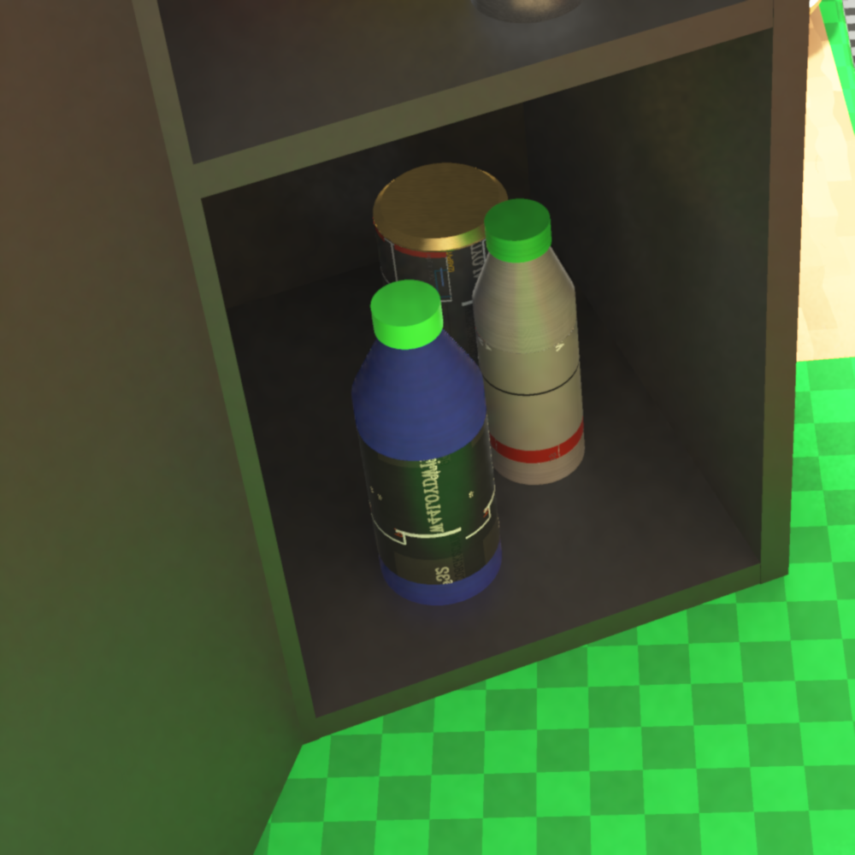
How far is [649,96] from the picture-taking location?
932mm

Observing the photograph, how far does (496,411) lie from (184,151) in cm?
32.7

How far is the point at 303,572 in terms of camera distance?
1012 mm

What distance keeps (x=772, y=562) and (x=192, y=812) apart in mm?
313

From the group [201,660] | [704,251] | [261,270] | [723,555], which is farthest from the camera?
[261,270]

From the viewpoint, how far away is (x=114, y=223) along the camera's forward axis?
688 mm

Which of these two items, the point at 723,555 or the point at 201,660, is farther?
the point at 723,555

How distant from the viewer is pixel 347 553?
1.018 m

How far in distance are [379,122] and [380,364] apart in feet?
0.597

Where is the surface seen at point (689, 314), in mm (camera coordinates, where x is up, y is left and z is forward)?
(53, -122, 974)

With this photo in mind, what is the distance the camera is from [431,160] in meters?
1.137

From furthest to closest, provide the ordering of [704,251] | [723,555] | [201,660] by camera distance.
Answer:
[723,555] > [704,251] > [201,660]

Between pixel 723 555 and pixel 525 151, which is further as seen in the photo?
pixel 525 151

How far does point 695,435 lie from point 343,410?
0.188 meters

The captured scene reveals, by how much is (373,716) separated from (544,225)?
23.9cm

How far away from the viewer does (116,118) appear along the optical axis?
677mm

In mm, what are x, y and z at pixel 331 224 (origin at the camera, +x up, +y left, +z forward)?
(111, 53, 1142)

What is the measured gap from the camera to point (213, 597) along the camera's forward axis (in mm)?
822

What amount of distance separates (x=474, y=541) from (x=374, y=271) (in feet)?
0.814

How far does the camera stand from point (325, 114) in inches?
29.11

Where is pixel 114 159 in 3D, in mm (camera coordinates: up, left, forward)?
(87, 102, 680)

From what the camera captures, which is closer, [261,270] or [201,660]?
[201,660]

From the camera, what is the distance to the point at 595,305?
3.678ft
